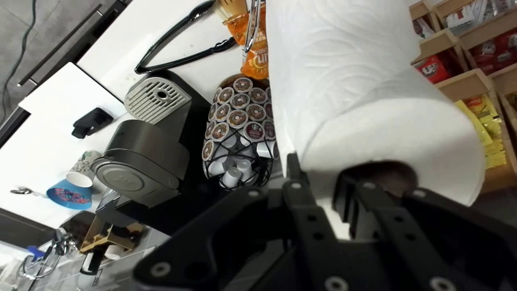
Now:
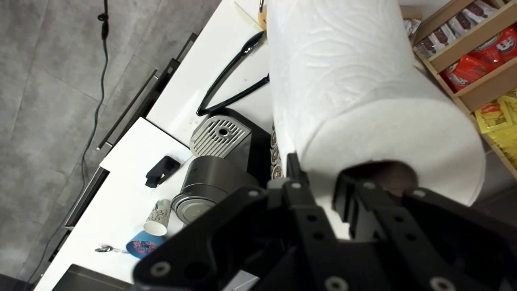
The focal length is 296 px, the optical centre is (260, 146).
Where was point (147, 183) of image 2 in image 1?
[73, 133]
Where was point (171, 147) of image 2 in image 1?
[104, 100]
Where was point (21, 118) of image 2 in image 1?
out of view
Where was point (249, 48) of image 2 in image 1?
[197, 15]
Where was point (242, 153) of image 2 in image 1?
[178, 120]
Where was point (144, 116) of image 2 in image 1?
[75, 61]
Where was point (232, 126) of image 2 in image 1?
[171, 91]
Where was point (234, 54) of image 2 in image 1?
[181, 17]
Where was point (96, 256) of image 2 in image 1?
[13, 198]
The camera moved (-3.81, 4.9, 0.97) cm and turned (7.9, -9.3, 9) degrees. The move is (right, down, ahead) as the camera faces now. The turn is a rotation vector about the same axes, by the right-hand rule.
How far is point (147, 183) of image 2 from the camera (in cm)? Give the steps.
Same point in image 1: (73, 133)
Lens distortion: small
Without the rotation = (73, 133) rotated by (-7.9, 9.3, -9) degrees = (136, 197)
Disparity in y = 197 - 183 = 14 px
Pixels from centre = 197 - 146 = 51 px
Depth = (focal length × move down - pixels from centre × move ahead) / disparity = (296 × 4.9 - 51 × 0.97) / 14 = (1450.4 - 49.47) / 14 = 1400.93 / 14 = 100.1 cm
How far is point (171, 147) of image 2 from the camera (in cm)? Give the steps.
Same point in image 1: (104, 100)
Lens distortion: small
Without the rotation = (104, 100) rotated by (-7.9, 9.3, -9) degrees = (160, 162)
Disparity in y = 162 - 147 = 15 px
Pixels from centre = 162 - 146 = 16 px
Depth = (focal length × move down - pixels from centre × move ahead) / disparity = (296 × 4.9 - 16 × 0.97) / 15 = (1450.4 - 15.52) / 15 = 1434.88 / 15 = 95.7 cm
